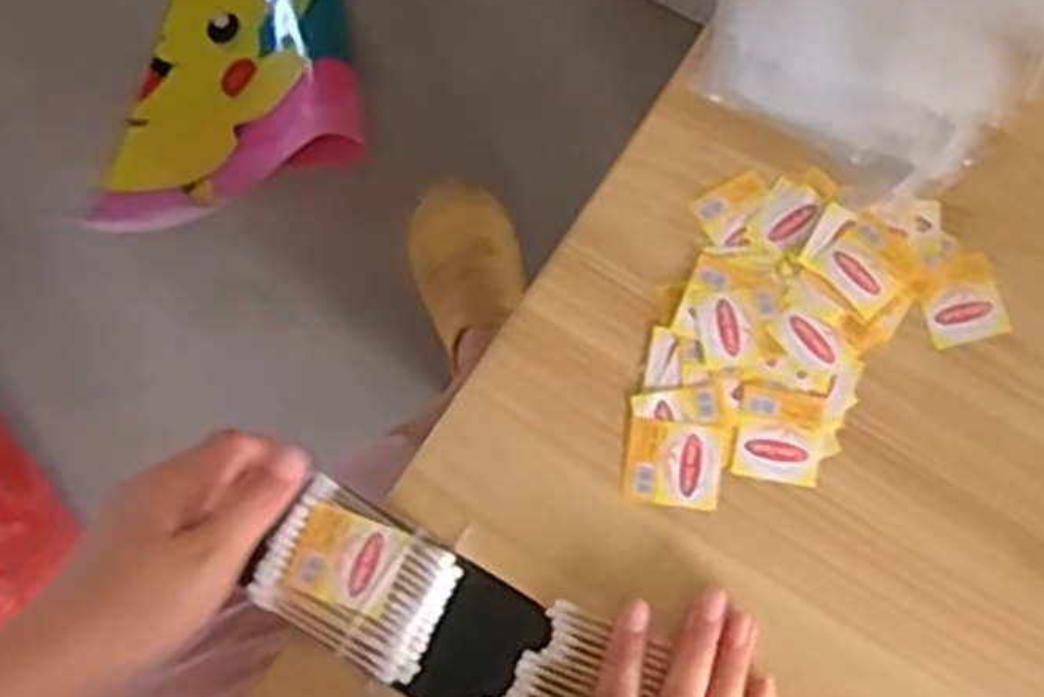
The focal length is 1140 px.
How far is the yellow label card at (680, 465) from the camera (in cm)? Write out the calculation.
Edges: (623, 458), (724, 470)
True span ≈ 4.6 cm
Span in the image = √((724 - 623)² + (470 - 458)²) = 102 px
Depth = focal length × true span / span in the image = 1140 × 4.6 / 102 = 51.4 cm
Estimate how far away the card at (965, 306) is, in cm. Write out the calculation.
Edges: (952, 251), (982, 341)
True span ≈ 4.6 cm
Span in the image = √((982 - 952)² + (341 - 251)²) = 95 px
Depth = focal length × true span / span in the image = 1140 × 4.6 / 95 = 55.2 cm
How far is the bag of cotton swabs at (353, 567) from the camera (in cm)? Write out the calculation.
Edges: (268, 536), (431, 636)
True span ≈ 8.3 cm
Span in the image = √((431 - 268)² + (636 - 536)²) = 191 px
Depth = focal length × true span / span in the image = 1140 × 8.3 / 191 = 49.5 cm
